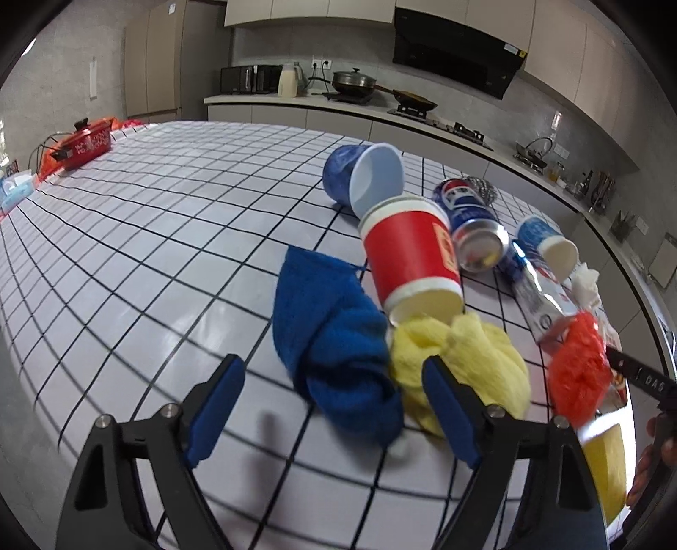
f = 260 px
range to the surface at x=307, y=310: 13 cm
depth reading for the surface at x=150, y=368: 13 cm
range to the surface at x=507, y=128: 137 cm
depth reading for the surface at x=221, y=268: 19 cm
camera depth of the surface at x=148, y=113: 135 cm
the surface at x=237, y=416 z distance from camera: 12 cm
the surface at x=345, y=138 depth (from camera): 50 cm
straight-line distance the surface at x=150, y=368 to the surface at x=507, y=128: 234 cm
